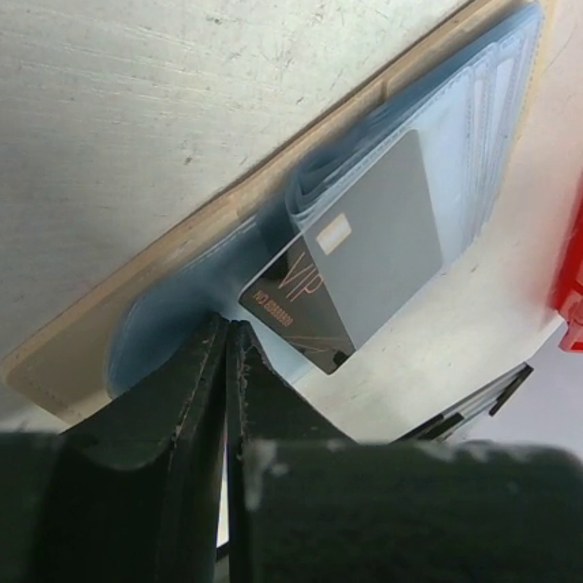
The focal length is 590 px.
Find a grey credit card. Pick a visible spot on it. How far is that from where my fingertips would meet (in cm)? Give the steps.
Where the fingertips would meet: pixel (227, 330), depth: about 14.9 cm
Grey credit card: pixel (353, 269), depth: about 15.8 cm
Ahead = object depth - fingertip depth = 15.8 - 14.9 = 0.9 cm
Right of the fingertips: about 3.4 cm
Down from the fingertips: about -1.5 cm
Straight-line distance = sqrt(ahead^2 + right^2 + down^2) = sqrt(0.9^2 + 3.4^2 + (-1.5)^2) = 3.8 cm
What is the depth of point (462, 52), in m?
0.143
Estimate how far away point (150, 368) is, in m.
0.141
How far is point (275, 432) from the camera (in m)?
0.078
